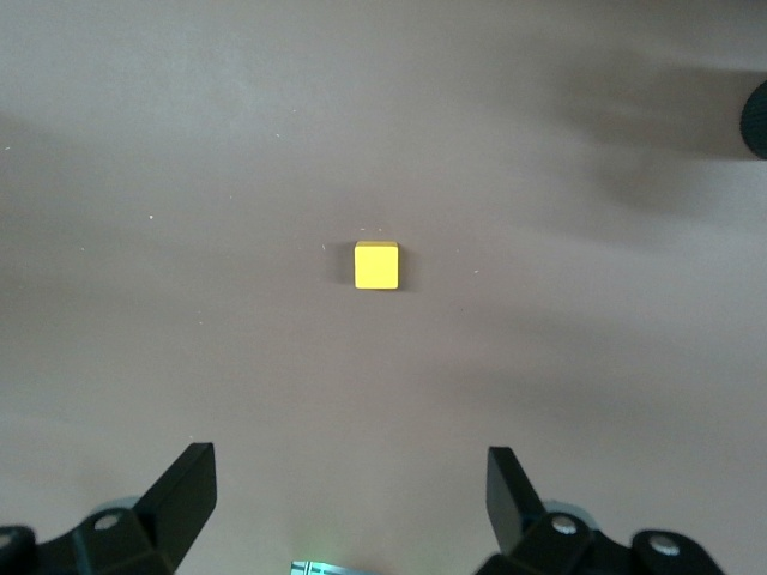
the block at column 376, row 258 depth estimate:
531 millimeters
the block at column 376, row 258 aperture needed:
49 millimeters
